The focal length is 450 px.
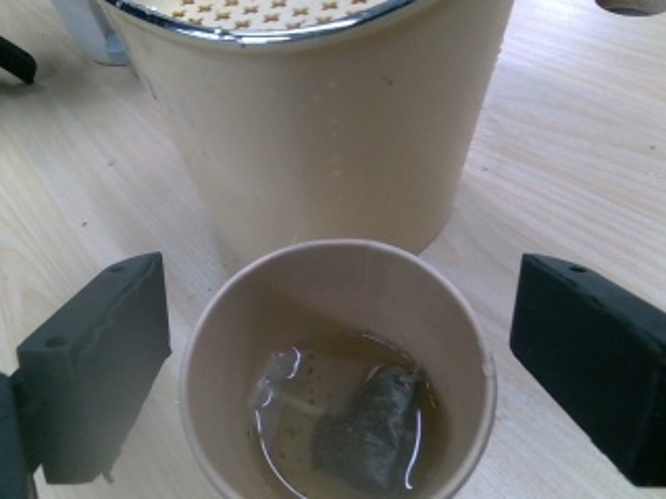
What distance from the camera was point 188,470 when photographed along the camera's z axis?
0.171 m

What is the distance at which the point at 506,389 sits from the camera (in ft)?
0.607

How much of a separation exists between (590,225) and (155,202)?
0.763 feet

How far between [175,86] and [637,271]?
20.8cm

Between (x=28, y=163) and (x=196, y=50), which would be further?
(x=28, y=163)

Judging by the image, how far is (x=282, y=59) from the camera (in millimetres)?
112

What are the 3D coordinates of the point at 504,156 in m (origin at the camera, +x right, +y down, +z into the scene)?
(0.096, -0.052, 0.261)

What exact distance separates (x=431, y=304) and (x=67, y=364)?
0.096 meters

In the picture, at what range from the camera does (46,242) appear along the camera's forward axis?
0.816 feet

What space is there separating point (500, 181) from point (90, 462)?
0.234m

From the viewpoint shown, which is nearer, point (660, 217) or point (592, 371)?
point (592, 371)

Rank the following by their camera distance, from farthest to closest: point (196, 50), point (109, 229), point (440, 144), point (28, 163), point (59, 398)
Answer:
point (28, 163), point (109, 229), point (440, 144), point (196, 50), point (59, 398)

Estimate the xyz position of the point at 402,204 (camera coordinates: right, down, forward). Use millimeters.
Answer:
(27, -18, 181)

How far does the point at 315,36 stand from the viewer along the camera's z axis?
0.350 feet

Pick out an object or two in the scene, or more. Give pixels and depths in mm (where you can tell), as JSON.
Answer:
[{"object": "paper cup", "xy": [338, 364], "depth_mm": 165}, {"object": "tea bag", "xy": [369, 427]}]

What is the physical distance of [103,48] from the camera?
1.134ft

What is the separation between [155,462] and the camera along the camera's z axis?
0.174m

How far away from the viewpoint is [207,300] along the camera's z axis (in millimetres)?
217
